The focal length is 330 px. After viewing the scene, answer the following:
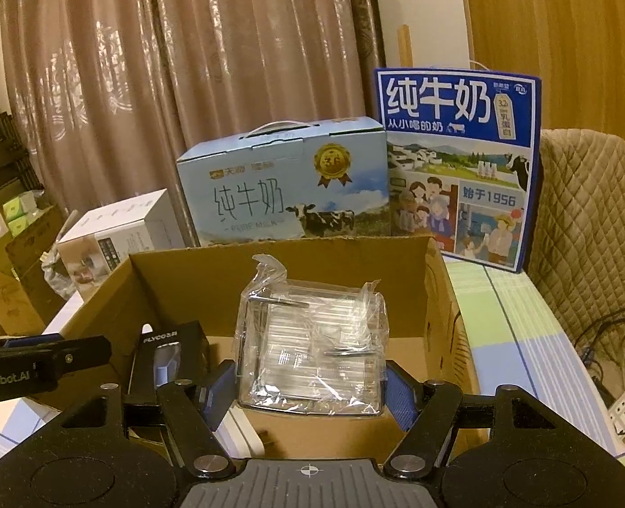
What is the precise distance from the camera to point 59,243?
1.414ft

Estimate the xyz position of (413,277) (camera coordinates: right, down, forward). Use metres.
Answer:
(0.096, 0.022, 0.311)

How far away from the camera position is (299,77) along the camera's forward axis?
1.17 m

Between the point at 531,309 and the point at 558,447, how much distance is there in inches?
15.28

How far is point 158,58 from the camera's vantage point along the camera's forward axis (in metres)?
1.08

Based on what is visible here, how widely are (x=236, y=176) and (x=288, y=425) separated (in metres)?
0.30

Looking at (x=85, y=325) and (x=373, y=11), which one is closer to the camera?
(x=85, y=325)

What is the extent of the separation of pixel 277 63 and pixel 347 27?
30.4 cm

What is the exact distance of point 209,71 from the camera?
118.1cm

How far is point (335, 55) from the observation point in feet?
3.60

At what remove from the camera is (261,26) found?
1.09 m

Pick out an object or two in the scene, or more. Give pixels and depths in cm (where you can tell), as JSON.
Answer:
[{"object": "clear plastic container", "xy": [310, 348]}, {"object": "shaver box", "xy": [166, 357], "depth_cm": 31.4}, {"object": "cardboard box", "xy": [205, 282], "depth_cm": 35.2}, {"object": "quilted chair", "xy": [593, 227], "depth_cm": 46.6}]

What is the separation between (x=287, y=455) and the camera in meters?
0.25

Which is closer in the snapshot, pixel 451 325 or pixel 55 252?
pixel 451 325

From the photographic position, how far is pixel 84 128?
124.0 centimetres

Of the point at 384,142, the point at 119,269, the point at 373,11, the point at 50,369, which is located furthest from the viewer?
the point at 373,11

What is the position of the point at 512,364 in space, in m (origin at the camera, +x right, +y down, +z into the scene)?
(0.214, 0.112, 0.300)

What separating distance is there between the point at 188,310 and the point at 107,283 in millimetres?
105
